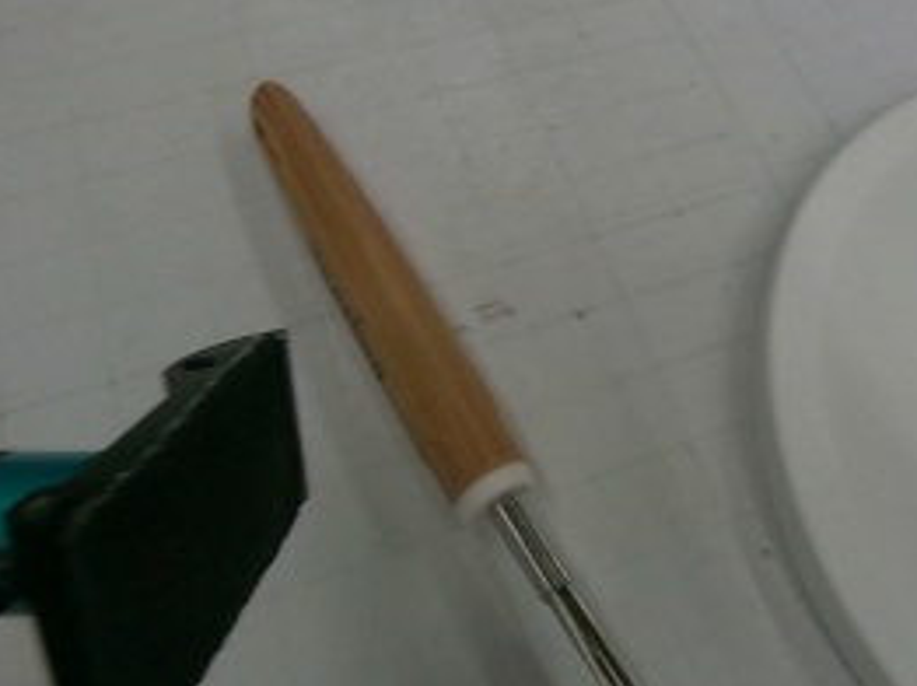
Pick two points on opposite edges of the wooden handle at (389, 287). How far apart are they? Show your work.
Physical span ≈ 1.8 cm
Opposite edges: (344, 313), (414, 273)
Span in the image = √((414 − 344)² + (313 − 273)²) = 81 px
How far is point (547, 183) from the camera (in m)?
0.201
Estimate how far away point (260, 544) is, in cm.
8.0
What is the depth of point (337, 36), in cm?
21.9
